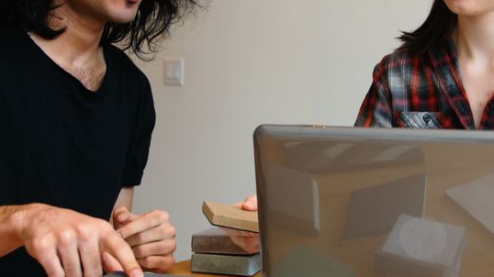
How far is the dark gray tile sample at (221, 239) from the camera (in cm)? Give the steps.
Edge pixels: (191, 239), (260, 243)
Physical span: about 11.2 cm
Apparent span = sqrt((260 - 191)^2 + (243 - 239)^2) = 69 px
Focal length: about 910 px
Depth = focal length * physical span / apparent span = 910 * 11.2 / 69 = 147.7 cm
